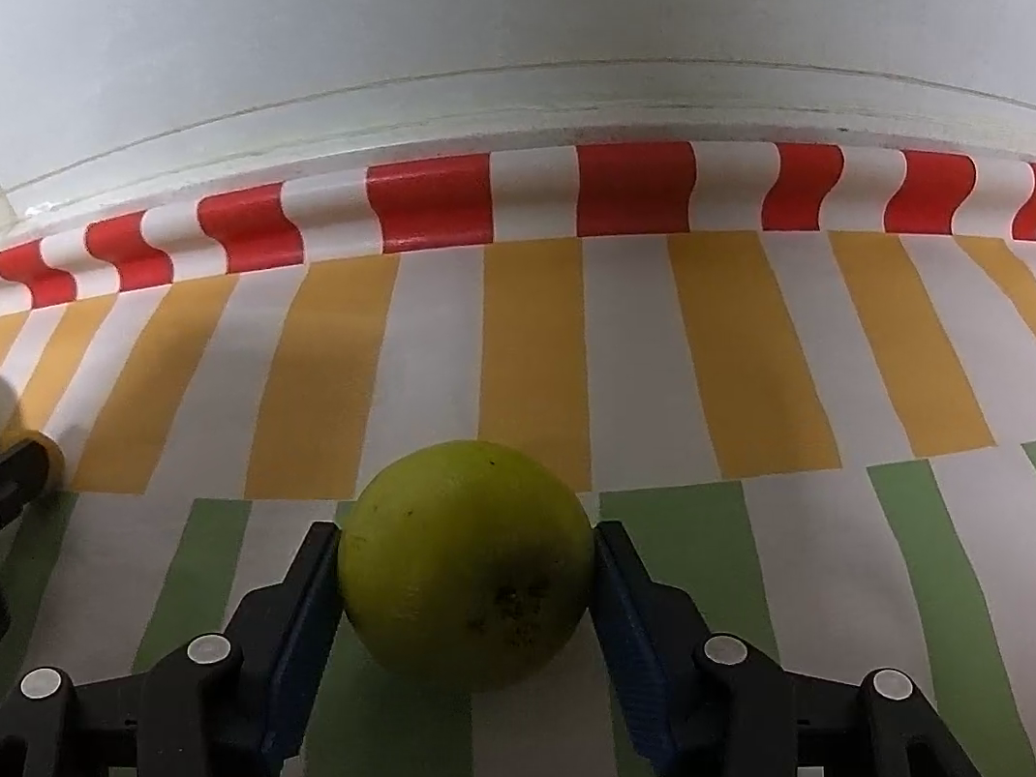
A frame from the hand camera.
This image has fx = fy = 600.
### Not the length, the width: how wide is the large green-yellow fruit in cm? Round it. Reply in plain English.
To fit around the large green-yellow fruit, the fingers should spread 5cm.

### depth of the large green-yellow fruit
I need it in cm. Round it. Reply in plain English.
From where the picture was taken, the large green-yellow fruit is about 9cm away.

